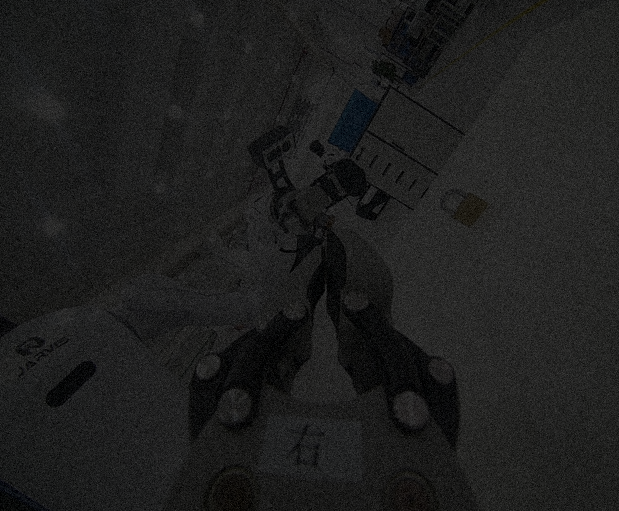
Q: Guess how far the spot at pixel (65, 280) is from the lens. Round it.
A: Around 4.0 meters
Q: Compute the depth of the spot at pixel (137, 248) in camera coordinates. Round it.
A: Around 5.0 meters
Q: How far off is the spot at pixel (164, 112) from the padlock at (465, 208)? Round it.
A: Around 5.0 meters
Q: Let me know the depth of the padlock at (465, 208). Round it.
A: Around 0.3 meters
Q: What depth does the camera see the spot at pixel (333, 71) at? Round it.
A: Around 5.8 meters
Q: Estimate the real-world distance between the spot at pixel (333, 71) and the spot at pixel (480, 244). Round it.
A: Around 7.3 meters
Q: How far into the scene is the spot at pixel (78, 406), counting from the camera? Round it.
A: Around 0.3 meters
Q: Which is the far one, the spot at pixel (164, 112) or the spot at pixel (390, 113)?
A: The spot at pixel (164, 112)
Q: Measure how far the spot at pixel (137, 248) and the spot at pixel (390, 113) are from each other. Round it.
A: Around 5.5 meters
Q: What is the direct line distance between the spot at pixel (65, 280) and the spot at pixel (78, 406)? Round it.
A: Around 5.3 meters
